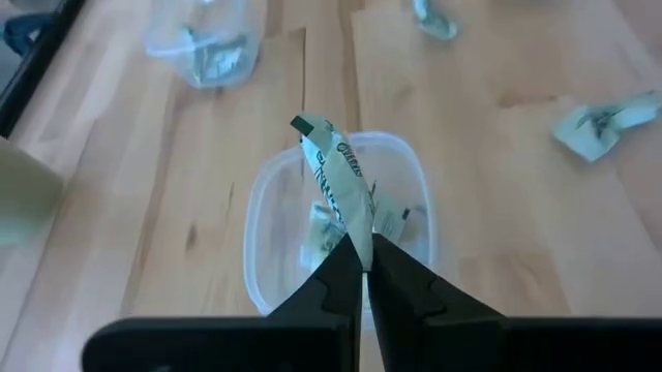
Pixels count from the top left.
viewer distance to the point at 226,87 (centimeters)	31
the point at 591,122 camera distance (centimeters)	18
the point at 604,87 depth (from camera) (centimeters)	20
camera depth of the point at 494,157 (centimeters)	20
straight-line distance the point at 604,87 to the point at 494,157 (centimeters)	8
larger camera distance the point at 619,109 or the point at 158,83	point at 158,83
